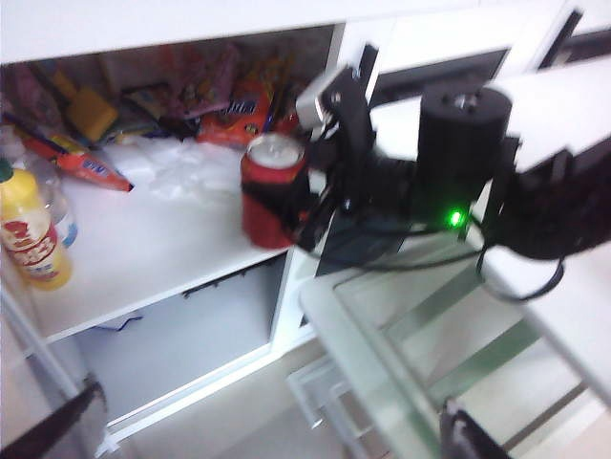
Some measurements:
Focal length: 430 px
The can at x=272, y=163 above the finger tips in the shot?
yes
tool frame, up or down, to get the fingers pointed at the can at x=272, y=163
down
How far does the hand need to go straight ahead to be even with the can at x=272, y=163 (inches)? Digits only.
12.2
